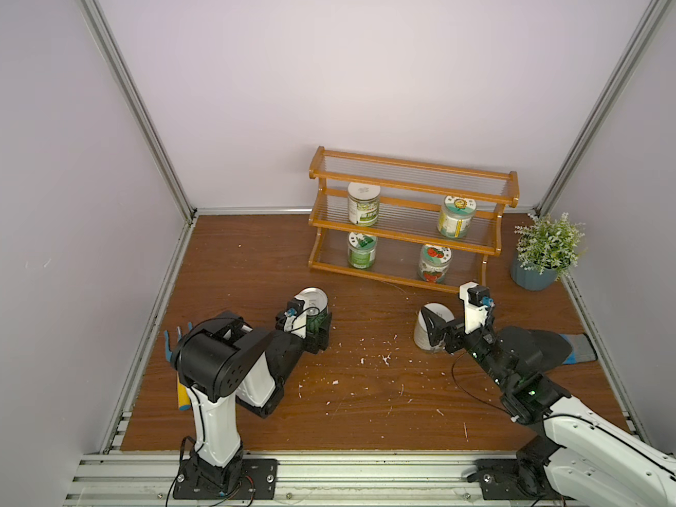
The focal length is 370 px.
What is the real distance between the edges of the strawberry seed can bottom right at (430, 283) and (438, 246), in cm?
10.7
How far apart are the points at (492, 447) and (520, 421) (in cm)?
22.5
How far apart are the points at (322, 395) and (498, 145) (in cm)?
83.7
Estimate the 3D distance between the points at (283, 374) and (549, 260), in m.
0.68
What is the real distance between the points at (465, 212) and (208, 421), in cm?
69.4
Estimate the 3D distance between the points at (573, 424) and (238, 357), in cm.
49.2
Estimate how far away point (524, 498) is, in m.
0.72
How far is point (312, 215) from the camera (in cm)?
99.3
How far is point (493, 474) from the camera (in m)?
0.75
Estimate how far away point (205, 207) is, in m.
1.28
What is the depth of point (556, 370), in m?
0.88
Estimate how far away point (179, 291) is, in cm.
107.0
